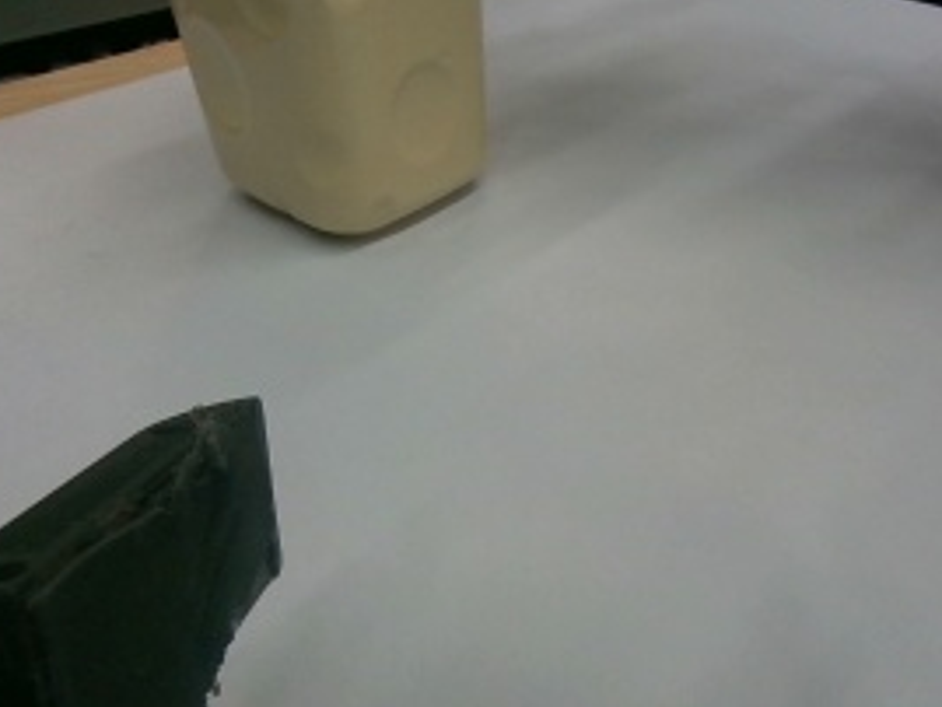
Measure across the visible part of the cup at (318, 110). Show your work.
True size ≈ 9.8 cm
Edge pixels: (204, 110), (485, 110)
Size in the image = 485 - 204 = 281 px
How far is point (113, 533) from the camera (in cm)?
6.2
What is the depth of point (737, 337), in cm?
24.4
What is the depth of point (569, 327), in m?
0.244
